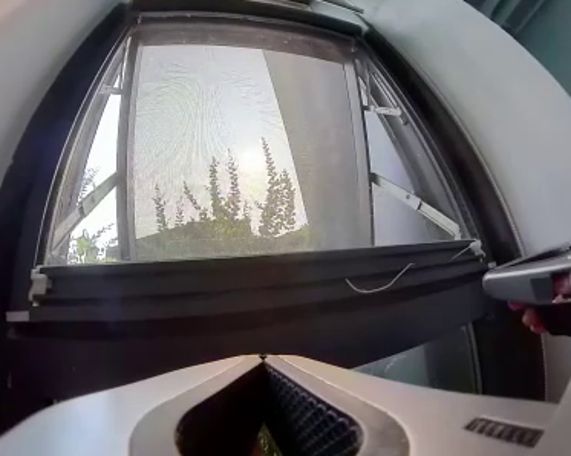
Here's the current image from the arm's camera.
Is the point at <173, 80> at a shallower depth than the point at <455, 291>?
=> nope
how far is it the point at <472, 332> to the point at <313, 80>
Answer in a sentence.
=> In the real scene, the point at <472, 332> and the point at <313, 80> are separated by 79.4 cm, point to point.
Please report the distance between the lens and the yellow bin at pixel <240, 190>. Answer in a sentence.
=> I don't see any yellow bin in this image.
